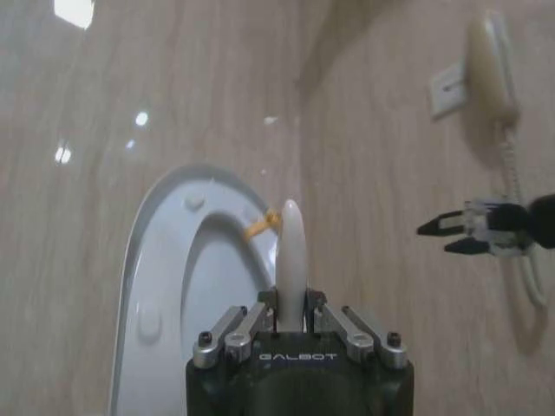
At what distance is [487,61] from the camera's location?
0.594 m

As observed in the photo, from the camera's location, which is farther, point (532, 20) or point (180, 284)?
point (532, 20)

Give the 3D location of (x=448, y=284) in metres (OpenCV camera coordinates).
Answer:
(0.400, 0.129, 0.667)

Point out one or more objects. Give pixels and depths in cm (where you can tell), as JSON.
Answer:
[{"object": "lid", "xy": [169, 260], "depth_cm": 45.1}, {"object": "handle", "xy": [290, 251]}]

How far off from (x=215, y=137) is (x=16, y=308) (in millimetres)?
577

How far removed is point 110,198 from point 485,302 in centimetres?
88.8

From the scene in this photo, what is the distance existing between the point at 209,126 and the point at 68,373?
0.604 m

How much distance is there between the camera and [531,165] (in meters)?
0.583

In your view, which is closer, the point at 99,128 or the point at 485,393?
the point at 485,393

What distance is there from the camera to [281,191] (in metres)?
1.041

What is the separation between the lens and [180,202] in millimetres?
510

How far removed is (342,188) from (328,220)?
9.9cm

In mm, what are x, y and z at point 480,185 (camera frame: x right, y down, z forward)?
(464, -49, 649)

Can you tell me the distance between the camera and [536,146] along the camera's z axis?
0.583 m

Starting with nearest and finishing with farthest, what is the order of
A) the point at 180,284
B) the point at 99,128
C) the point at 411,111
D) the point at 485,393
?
1. the point at 180,284
2. the point at 485,393
3. the point at 99,128
4. the point at 411,111

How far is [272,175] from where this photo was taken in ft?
3.389

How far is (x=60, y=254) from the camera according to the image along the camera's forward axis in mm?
614

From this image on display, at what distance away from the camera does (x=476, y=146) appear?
2.190 ft
